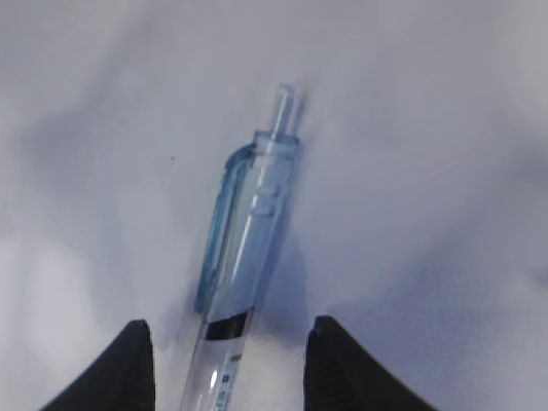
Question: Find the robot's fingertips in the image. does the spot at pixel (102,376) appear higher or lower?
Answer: Lower

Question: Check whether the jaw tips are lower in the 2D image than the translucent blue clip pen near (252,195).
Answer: Yes

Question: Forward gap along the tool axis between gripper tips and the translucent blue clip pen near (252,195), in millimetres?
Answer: 13 millimetres

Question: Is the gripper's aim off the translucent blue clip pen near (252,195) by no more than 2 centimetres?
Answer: No

